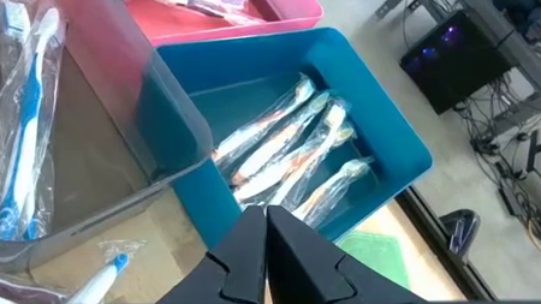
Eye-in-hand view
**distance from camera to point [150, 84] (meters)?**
approximately 0.26 m

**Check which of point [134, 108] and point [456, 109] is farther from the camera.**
point [456, 109]

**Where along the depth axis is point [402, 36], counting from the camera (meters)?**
approximately 2.98 m

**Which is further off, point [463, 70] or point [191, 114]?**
point [463, 70]

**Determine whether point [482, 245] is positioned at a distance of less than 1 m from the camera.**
no

